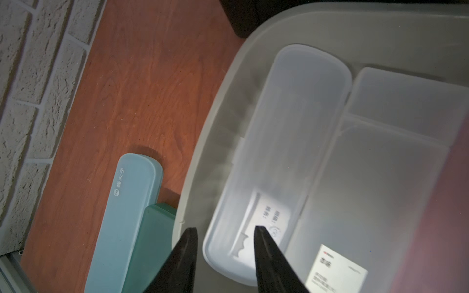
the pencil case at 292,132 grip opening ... 7.4 centimeters.
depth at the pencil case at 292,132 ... 15.6 centimeters.
